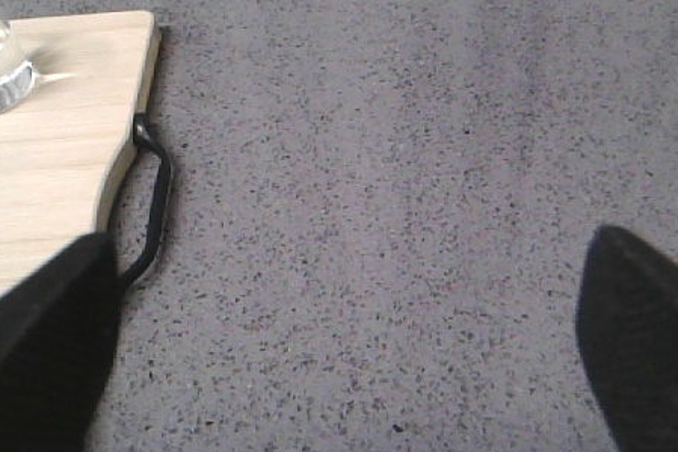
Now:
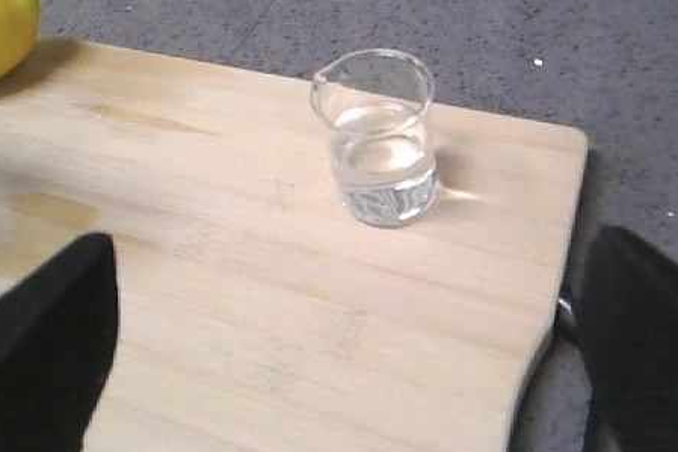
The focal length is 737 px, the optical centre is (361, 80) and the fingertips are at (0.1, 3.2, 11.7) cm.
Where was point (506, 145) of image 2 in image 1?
[91, 34]
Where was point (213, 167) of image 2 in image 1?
out of view
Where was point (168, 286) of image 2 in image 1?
out of view
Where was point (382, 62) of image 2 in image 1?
out of view
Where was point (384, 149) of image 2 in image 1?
out of view
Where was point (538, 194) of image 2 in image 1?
[116, 60]
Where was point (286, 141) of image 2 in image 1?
out of view
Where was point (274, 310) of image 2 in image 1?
out of view
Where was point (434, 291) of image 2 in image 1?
[37, 144]
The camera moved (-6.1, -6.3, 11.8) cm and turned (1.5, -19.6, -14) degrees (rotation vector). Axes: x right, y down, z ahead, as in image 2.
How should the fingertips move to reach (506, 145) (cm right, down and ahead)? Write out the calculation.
Match in image 1: (91, 34)
Lens distortion: small
Without the rotation = (91, 34) rotated by (-1.5, 19.6, 14) degrees = (368, 25)
Shift in x = 368 - 506 = -138 px
Pixels from centre = 368 - 361 = 7 px
Depth = (focal length × move right - pixels from centre × move ahead) / shift = (737 × (-6.1) - 7 × 11.8) / (-138) = (-4495.7 - 82.6) / (-138) = -4578.3 / (-138) = 33.2 cm
Right of the camera = (x - centre x) × depth / focal length = (506 - 361) × 33.2 / 737 = 6.5 cm
Down from the camera = (y - centre y) × depth / focal length = (145 - 80) × 33.2 / 737 = 2.9 cm
Offset = (right, down, depth) - fingertips = (6.5, 2.9, 33.2) - (0.1, 3.2, 11.7) = (6.4, -0.3, 21.5) cm
Between the fingers? no
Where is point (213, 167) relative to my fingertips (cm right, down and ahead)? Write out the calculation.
Match in image 1: out of view, so can't triangulate
Depth by eye ≈ 35.0 cm
Right of the camera = (x - centre x) × depth / focal length = (213 - 361) × 35.0 / 737 = -7.0 cm
Down from the camera = (y - centre y) × depth / focal length = (167 - 80) × 35.0 / 737 = 4.1 cm
Offset = (right, down, depth) - fingertips = (-7.0, 4.1, 35.0) - (0.1, 3.2, 11.7) = (-7.1, 0.9, 23.3) cm
Between the fingers? no
